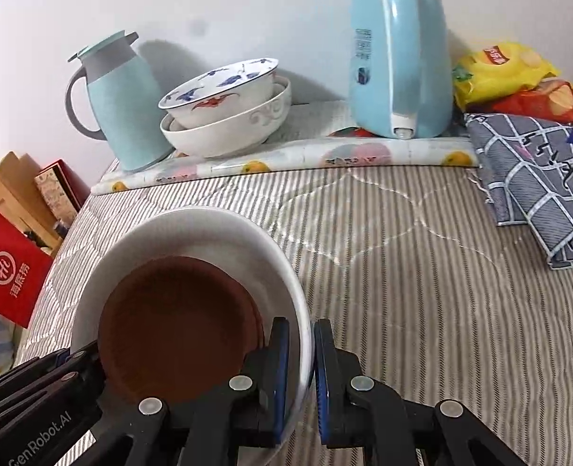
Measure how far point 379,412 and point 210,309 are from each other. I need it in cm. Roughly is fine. 8 centimeters
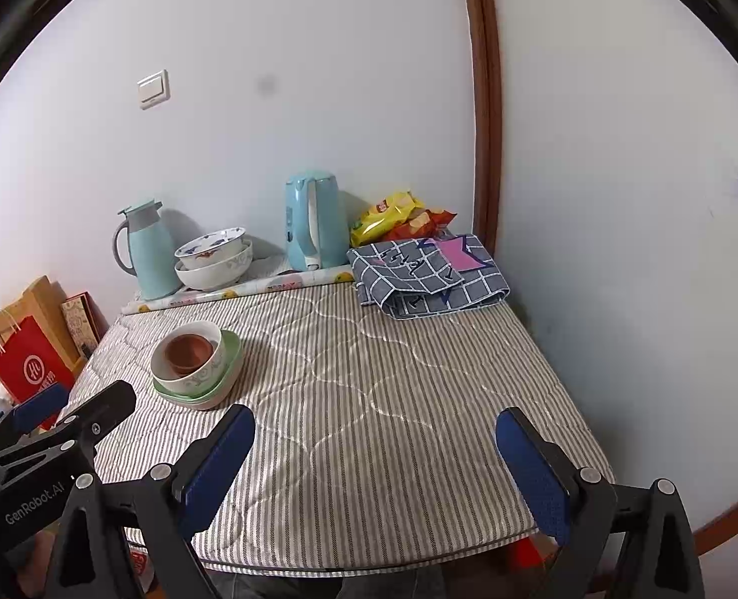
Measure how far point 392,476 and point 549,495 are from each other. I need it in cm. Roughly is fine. 26 centimeters
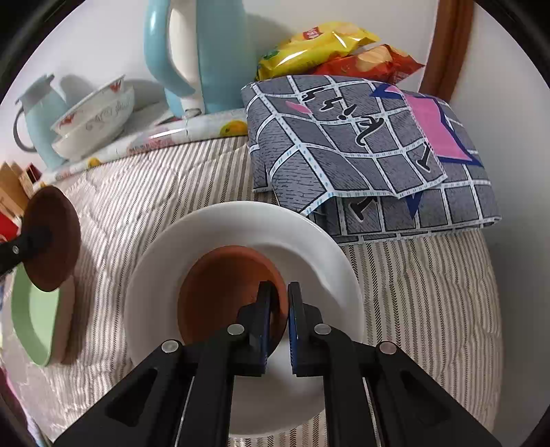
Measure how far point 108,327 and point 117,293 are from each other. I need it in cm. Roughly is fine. 3 centimeters
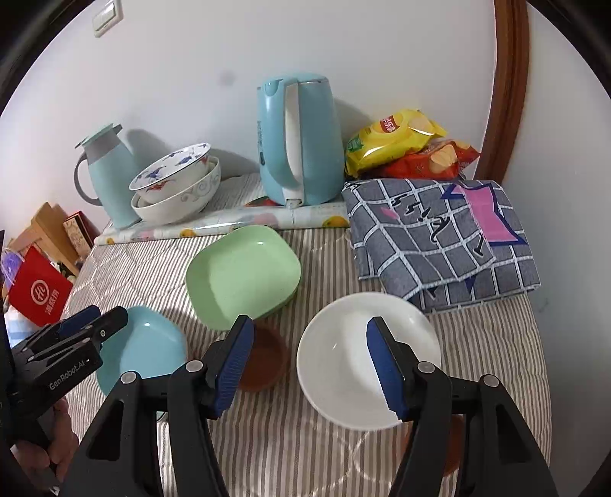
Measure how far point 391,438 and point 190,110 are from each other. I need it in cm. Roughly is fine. 61 centimeters
